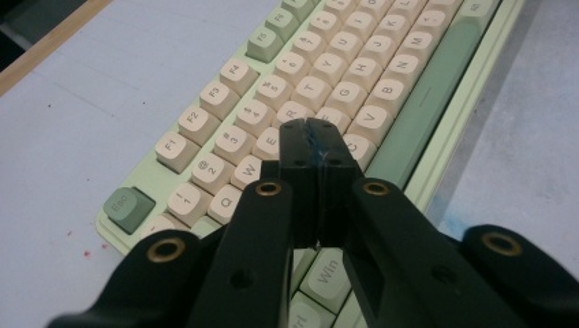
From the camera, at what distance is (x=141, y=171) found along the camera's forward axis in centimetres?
16.3

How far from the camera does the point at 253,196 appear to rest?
0.250ft

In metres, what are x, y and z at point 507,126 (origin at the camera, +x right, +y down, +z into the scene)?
(0.116, -0.020, 0.157)

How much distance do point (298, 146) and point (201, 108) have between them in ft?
0.284

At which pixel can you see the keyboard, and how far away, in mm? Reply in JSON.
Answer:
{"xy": [355, 62], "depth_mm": 164}

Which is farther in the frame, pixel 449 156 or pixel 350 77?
pixel 350 77

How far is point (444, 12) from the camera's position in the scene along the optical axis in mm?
167

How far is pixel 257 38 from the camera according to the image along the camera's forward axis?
18.0 centimetres

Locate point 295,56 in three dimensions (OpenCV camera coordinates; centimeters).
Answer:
(0.3, -6.2, 17.1)

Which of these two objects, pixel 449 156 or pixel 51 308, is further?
pixel 51 308

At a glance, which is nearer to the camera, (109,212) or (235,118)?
(109,212)

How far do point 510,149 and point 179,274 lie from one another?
0.546 ft

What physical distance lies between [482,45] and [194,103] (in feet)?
0.541

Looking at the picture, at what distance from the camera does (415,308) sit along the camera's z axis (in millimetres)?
49

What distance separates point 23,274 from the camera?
0.605 ft

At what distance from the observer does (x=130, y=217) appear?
0.143 m

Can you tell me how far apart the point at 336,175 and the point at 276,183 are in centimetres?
1.8

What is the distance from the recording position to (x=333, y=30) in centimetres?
17.9
